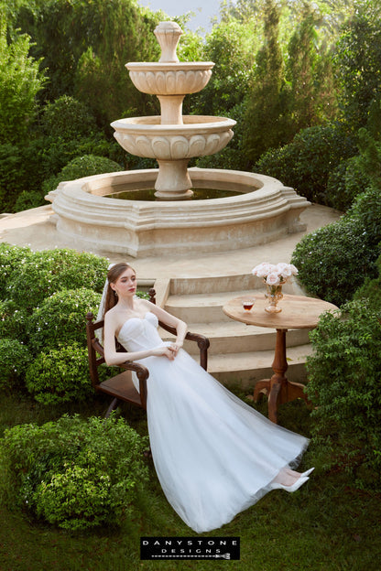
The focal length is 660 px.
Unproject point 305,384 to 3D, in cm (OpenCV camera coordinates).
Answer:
(114, 99, 661)

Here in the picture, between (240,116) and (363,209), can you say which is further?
(240,116)

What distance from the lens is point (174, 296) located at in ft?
25.5

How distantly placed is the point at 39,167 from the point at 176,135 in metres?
7.34

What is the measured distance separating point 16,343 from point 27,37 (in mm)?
11270

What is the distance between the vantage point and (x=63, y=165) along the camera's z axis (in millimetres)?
15484

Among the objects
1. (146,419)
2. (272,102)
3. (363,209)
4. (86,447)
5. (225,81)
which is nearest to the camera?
(86,447)

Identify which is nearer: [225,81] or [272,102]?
[272,102]

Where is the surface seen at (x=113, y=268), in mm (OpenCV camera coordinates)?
(-627, -137, 5387)

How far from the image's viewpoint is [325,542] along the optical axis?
15.1ft

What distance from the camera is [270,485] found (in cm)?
494

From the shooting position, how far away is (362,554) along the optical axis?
4488 millimetres

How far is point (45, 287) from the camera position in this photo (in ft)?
22.8

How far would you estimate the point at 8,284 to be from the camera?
7285mm

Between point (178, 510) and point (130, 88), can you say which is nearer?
point (178, 510)

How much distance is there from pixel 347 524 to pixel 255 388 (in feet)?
6.10

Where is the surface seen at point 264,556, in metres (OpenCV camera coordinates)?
(0.50, 1.85, 4.52)

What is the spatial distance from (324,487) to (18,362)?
3.00 metres

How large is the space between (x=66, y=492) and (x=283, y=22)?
2472 centimetres

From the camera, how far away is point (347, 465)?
498 centimetres

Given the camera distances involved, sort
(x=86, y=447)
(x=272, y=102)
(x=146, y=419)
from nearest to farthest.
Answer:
(x=86, y=447) → (x=146, y=419) → (x=272, y=102)

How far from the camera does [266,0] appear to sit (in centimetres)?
1292

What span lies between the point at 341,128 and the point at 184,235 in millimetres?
4300
